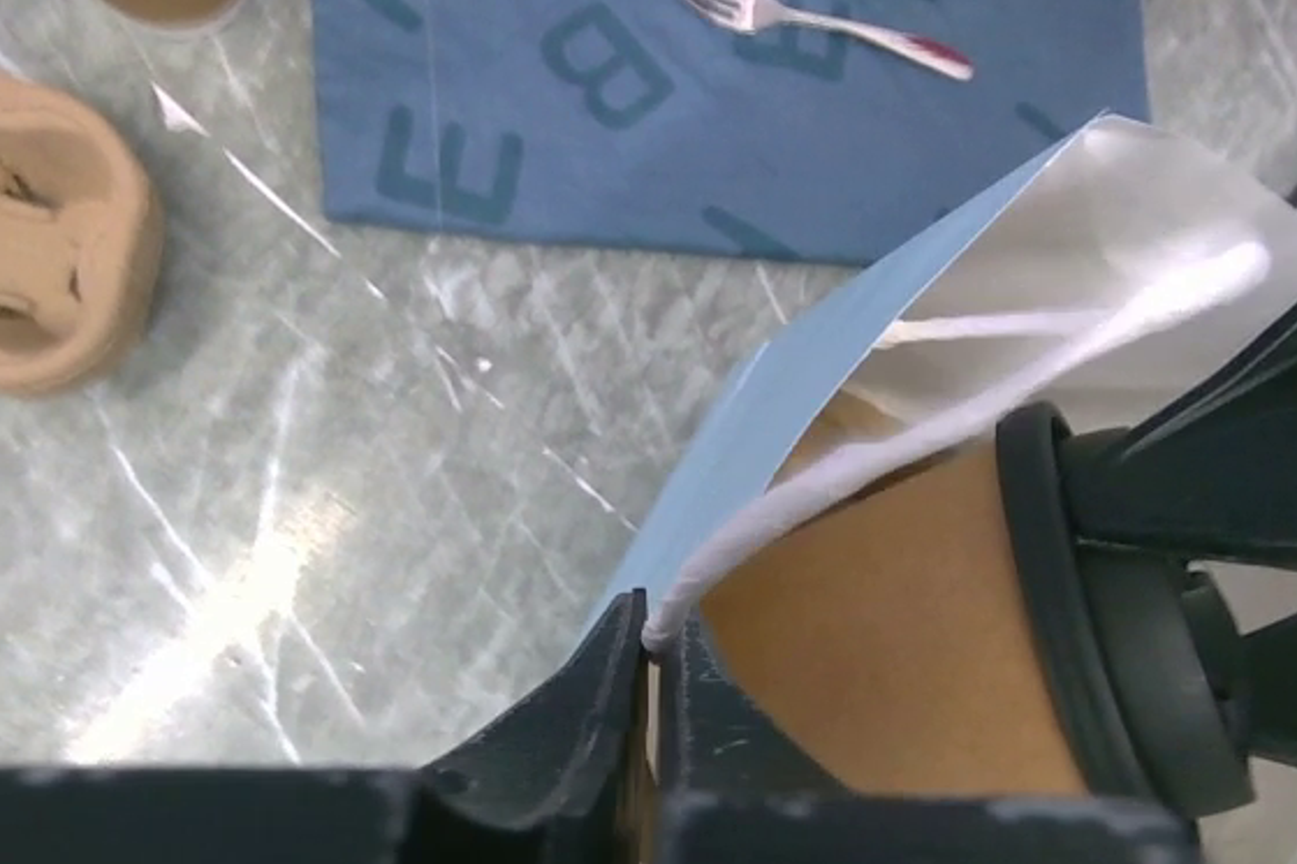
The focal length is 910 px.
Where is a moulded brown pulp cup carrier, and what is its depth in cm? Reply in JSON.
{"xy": [59, 207], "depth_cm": 34.6}
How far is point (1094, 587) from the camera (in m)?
0.138
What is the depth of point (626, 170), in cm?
41.5
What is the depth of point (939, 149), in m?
0.456
